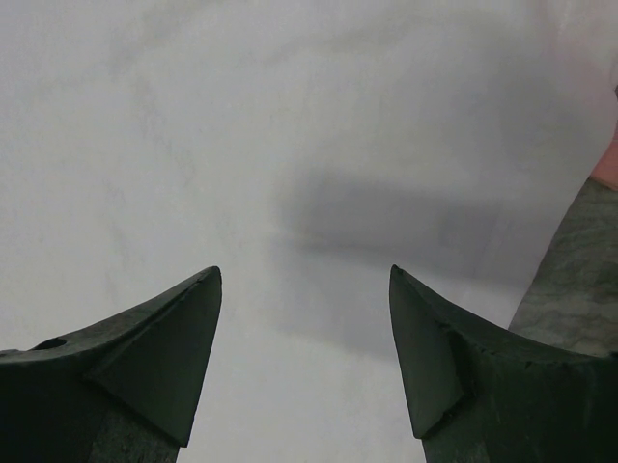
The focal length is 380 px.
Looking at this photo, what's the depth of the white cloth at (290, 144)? That's 171 mm.
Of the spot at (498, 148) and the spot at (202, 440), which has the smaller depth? The spot at (498, 148) is nearer the lens.
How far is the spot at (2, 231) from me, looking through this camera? It's about 216 mm away.
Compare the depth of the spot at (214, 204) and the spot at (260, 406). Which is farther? The spot at (260, 406) is the more distant one.
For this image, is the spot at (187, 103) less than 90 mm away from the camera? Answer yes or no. no
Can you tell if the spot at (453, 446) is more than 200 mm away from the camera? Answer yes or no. no
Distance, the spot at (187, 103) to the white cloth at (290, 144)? Roughly 50 mm.
